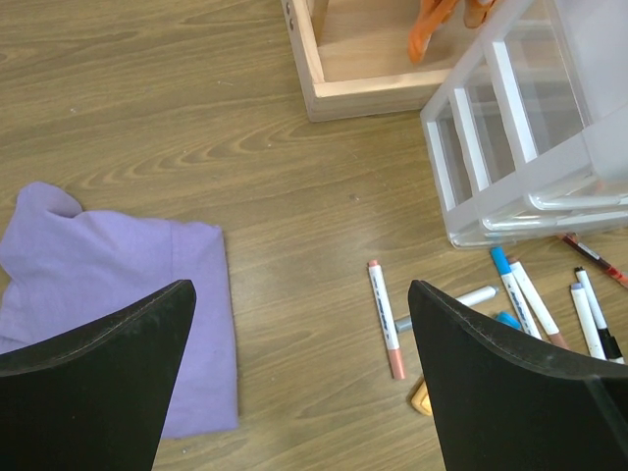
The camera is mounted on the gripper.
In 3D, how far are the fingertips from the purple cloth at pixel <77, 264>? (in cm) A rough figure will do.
28
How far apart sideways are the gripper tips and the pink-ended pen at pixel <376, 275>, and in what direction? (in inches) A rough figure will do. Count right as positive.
3
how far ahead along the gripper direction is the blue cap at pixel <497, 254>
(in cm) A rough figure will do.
18
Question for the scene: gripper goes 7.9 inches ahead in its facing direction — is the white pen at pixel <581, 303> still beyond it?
Nope.
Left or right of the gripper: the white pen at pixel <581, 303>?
right
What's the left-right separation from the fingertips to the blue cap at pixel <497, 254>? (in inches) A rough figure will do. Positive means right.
8
